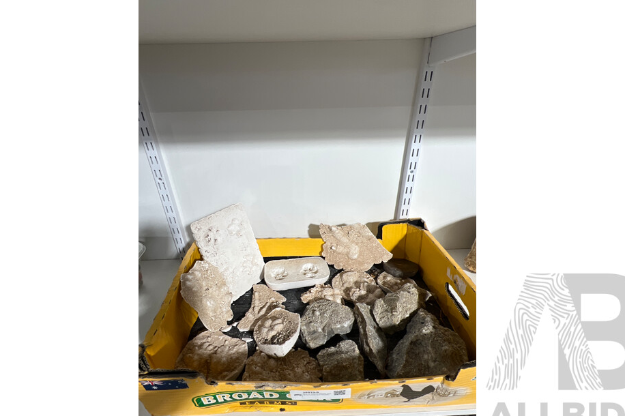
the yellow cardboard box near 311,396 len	46.3 centimetres.
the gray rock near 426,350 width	12.5 centimetres.
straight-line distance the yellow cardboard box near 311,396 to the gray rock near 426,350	22.1 centimetres.
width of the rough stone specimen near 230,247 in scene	11.1 centimetres.
